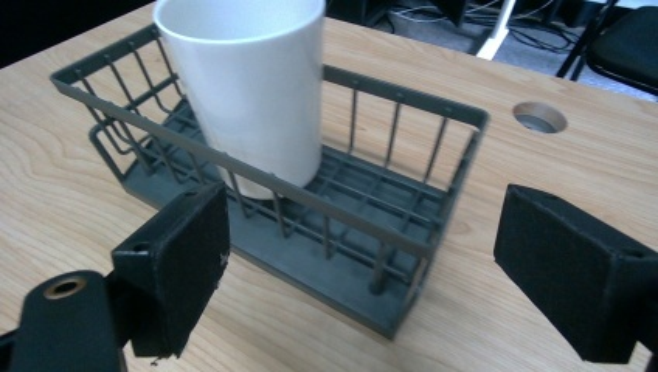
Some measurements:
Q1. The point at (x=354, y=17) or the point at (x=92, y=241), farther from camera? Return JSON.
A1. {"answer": "point at (x=354, y=17)"}

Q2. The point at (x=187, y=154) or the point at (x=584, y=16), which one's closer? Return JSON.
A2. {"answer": "point at (x=187, y=154)"}

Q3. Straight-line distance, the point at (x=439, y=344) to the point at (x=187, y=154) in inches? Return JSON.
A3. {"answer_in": 8.7}

